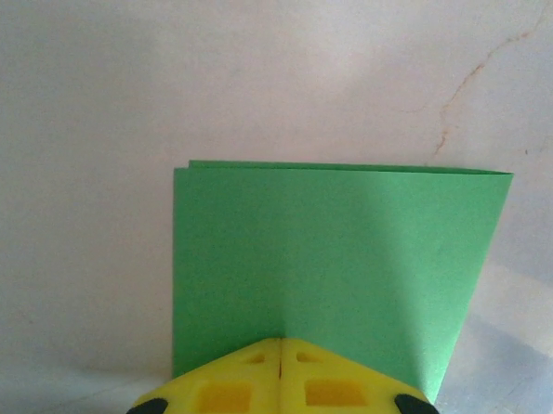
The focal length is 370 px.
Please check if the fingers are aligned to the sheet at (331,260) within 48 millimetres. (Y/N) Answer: Y
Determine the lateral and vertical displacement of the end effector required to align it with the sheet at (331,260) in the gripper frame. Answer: right: 12 millimetres and up: 25 millimetres
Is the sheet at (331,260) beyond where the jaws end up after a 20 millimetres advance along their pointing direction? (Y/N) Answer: N
